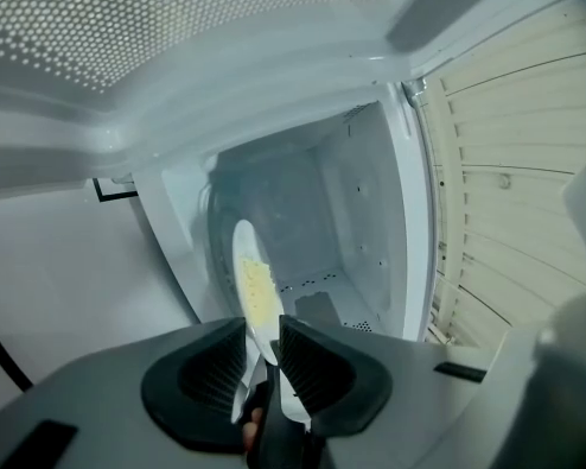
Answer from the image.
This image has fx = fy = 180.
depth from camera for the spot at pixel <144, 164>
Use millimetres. ~93 millimetres.
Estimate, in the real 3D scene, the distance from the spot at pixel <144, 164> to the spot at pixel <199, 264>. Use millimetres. ~89 millimetres.
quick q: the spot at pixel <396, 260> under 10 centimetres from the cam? Nope.
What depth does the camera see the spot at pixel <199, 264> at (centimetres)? ~13.5 centimetres.
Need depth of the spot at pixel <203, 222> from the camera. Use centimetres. ~15.5 centimetres.
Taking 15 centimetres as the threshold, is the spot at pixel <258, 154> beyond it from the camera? Yep.
